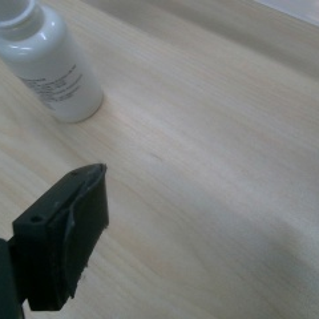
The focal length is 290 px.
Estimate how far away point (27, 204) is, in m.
0.140
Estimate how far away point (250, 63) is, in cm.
16.5
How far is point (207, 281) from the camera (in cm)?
12.1
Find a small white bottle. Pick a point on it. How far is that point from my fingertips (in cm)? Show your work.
Where the fingertips would meet: pixel (210, 176), depth ≈ 11.2 cm
Small white bottle: pixel (48, 65), depth ≈ 12.1 cm
Forward = object depth − fingertip depth = 12.1 − 11.2 = 0.9 cm
Right of the fingertips ≈ -6.8 cm
Down from the fingertips ≈ -4.6 cm
Distance = √(forward² + right² + down²) = √(0.9² + (-6.8)² + (-4.6)²) = 8.3 cm
